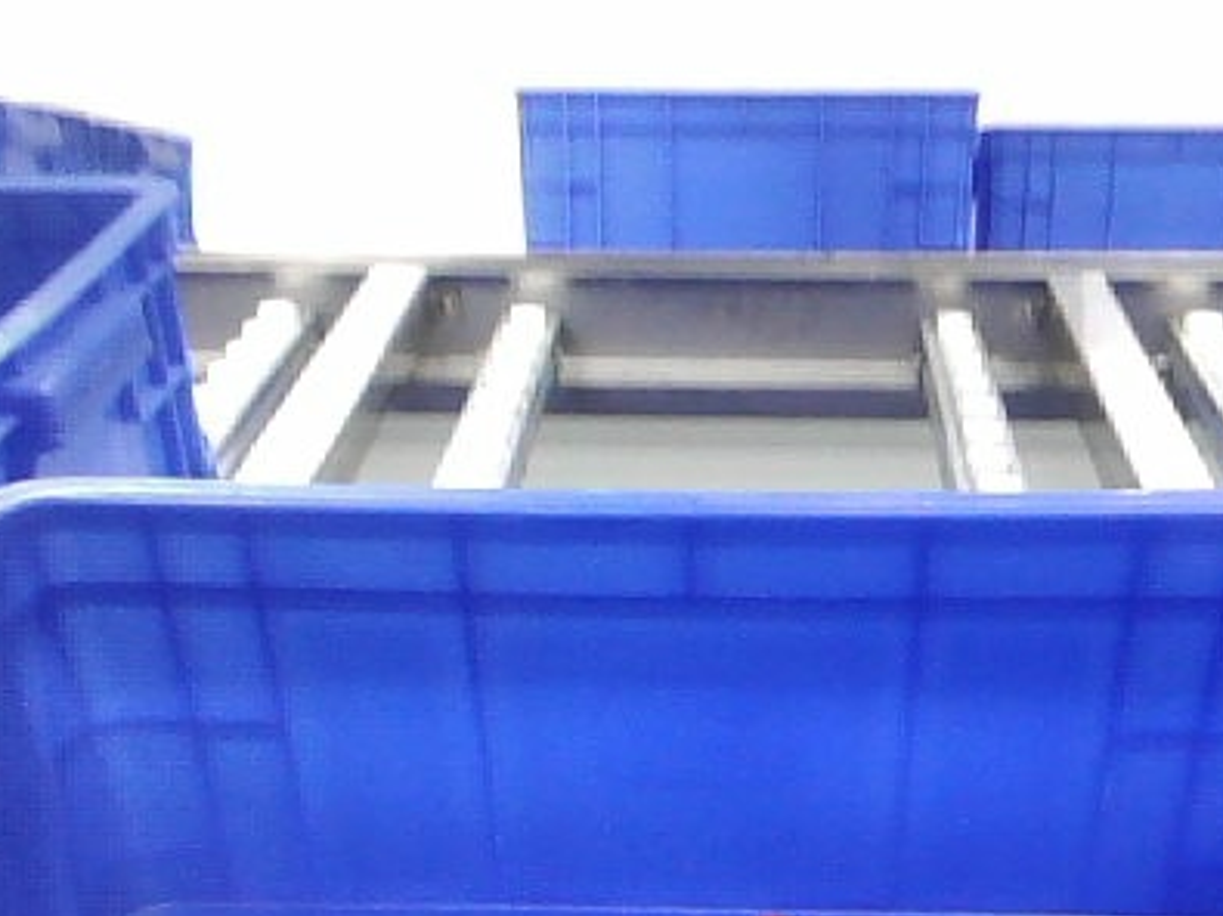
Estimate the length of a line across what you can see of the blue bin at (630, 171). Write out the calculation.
Real size ≈ 42.5 cm
Opposite edges: (524, 171), (970, 171)
Size in the image = 970 - 524 = 446 px
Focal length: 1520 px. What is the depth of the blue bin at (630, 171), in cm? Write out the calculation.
Distance from the camera = focal length × real size / size in the image = 1520 × 42.5 / 446 = 144.8 cm
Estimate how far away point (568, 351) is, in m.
1.134
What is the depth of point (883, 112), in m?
1.442
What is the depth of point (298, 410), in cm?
88.8
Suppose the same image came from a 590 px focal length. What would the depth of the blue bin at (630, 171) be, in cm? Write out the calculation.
Distance from the camera = focal length × real size / size in the image = 590 × 42.5 / 446 = 56.2 cm
